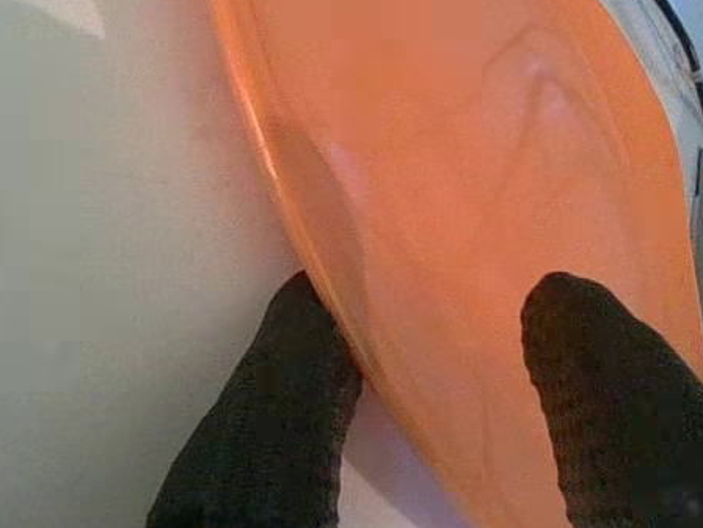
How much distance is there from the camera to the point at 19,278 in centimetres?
8.0

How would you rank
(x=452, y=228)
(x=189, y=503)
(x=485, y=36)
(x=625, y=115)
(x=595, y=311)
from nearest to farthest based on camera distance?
(x=189, y=503), (x=595, y=311), (x=452, y=228), (x=485, y=36), (x=625, y=115)

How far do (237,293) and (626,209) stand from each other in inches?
6.86

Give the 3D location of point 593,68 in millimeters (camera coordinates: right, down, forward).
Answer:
(90, -72, 228)

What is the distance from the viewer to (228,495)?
6.1cm

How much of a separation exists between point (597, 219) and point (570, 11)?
0.08m

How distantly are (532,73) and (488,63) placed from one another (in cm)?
2.6

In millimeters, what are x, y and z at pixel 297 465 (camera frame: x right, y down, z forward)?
(-5, 21, 65)

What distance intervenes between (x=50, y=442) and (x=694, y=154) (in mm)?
401

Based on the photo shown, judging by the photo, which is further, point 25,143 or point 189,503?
point 25,143

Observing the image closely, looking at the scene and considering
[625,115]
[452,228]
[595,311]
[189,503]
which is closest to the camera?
[189,503]

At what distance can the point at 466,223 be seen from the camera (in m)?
0.15

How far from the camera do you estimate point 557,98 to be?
21.3 centimetres

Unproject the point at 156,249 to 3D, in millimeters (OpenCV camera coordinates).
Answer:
(-27, -2, 91)

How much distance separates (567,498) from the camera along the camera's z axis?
0.268 ft

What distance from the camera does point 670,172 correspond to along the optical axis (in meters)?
0.23

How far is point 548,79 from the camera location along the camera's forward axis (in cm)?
21.3

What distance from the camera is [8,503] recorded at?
0.07 metres

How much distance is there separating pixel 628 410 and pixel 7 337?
2.82 inches

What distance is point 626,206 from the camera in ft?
0.73

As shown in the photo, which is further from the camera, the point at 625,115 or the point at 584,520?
the point at 625,115

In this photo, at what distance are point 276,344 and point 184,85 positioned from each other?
48 millimetres

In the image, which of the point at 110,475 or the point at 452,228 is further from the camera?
the point at 452,228
